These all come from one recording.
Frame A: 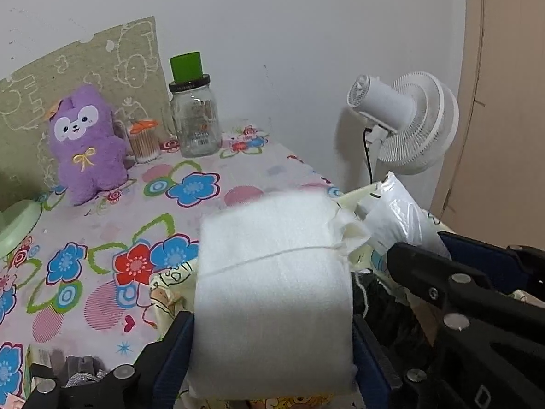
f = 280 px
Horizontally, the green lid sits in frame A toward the left.
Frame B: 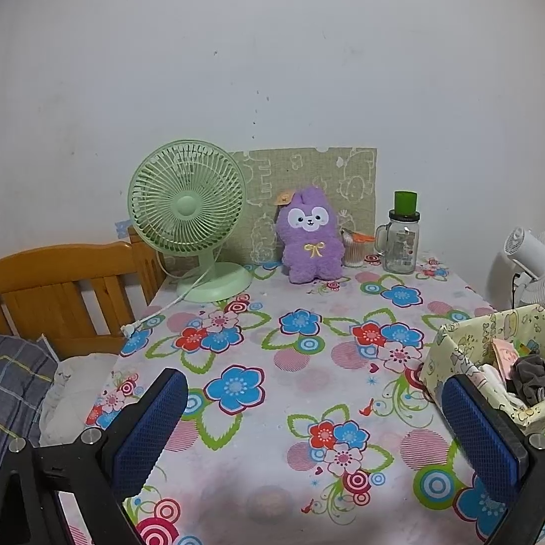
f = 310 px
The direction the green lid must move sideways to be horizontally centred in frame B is left.
